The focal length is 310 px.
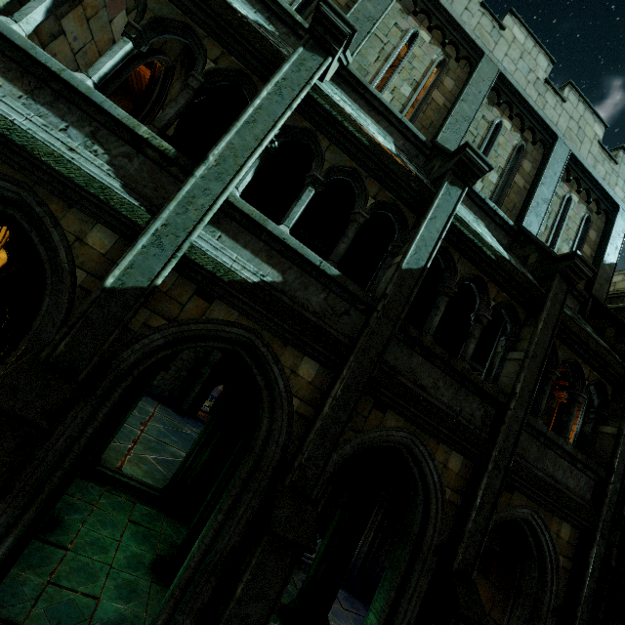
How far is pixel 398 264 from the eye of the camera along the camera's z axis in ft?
16.7

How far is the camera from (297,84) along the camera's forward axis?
187 inches

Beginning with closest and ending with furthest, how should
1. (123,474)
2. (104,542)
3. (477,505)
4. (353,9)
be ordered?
(477,505), (104,542), (353,9), (123,474)

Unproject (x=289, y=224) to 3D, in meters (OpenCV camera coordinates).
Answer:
(-0.36, -1.40, 4.93)

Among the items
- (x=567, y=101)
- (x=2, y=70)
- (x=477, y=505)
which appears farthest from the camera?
(x=567, y=101)

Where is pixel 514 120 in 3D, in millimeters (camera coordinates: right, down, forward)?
(5692, -5416, 8820)

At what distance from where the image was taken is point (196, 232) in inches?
158

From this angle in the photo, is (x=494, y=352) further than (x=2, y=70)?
Yes

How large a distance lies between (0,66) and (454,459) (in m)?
8.40

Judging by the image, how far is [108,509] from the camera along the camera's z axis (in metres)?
7.22

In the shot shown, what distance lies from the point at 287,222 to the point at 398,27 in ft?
21.8

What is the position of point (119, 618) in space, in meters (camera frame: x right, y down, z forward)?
(-3.01, 4.77, 4.87)

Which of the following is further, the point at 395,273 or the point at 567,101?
the point at 567,101

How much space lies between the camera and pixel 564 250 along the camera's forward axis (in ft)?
29.8

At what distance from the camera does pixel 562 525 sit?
6.22 m

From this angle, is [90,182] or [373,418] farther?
[373,418]

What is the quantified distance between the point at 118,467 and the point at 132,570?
11.9 ft

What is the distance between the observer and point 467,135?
8.12 m

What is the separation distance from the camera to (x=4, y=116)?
3.45 m

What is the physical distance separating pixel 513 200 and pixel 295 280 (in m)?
7.33

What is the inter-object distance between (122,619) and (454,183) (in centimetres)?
909

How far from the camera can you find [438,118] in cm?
783

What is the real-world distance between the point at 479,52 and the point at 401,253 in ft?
23.6
